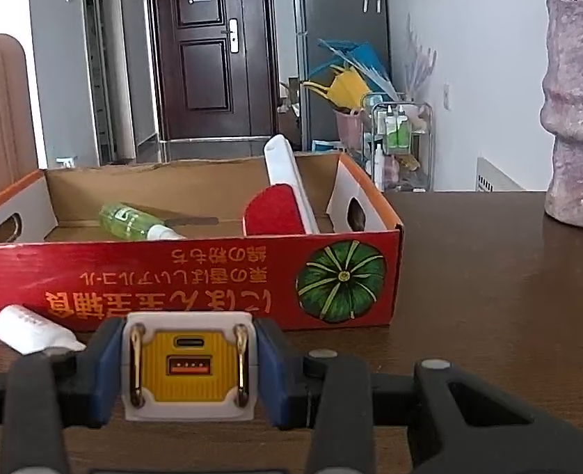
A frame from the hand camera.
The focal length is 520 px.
Input: Could you check which is nearer to the camera, the small white charger block located at (188,367) or the white tube located at (34,328)? Format: JSON
Output: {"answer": "small white charger block"}
Input: Depth reading at the spot at pixel (307,108) in centimeters? Round it. Format: JSON
Output: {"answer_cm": 308}
Input: Is the distance from the camera to the spot at pixel (489,30) greater than the distance to the spot at pixel (436,8)? Format: JSON
Output: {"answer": false}
Input: I need to know which of the spot at pixel (278,439) and the spot at pixel (257,369) is farther from the camera. Format: JSON
Output: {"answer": "spot at pixel (278,439)"}
Input: Checking: how far is the small white charger block located at (188,367) from the spot at pixel (436,8) in centimeters? Round it. Format: JSON
Output: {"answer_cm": 205}
